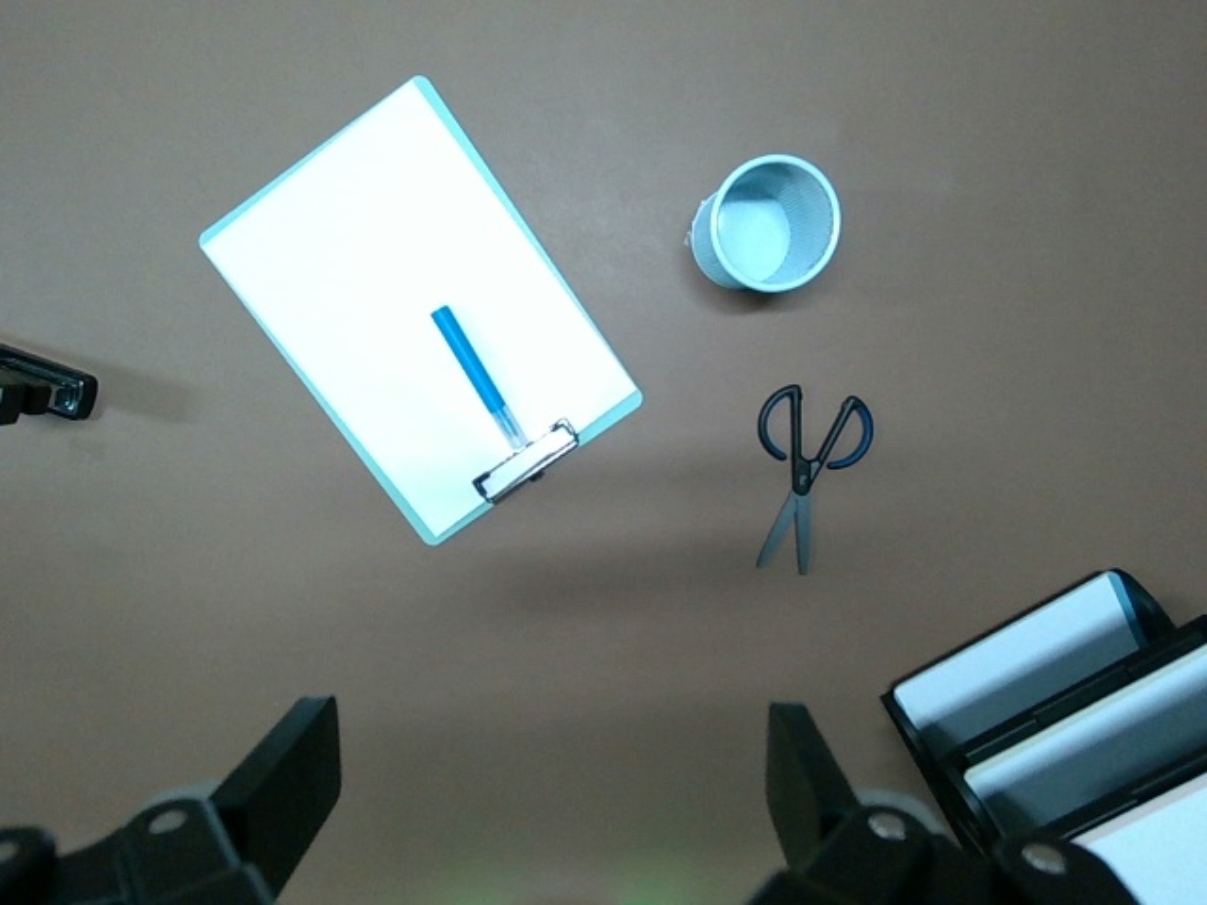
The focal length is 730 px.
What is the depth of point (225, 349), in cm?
59.0
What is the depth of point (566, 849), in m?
0.678
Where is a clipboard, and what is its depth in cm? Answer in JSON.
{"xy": [391, 225], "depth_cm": 57.7}
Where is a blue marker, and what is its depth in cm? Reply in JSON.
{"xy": [442, 315], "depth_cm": 57.5}
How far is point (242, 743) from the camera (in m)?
0.648
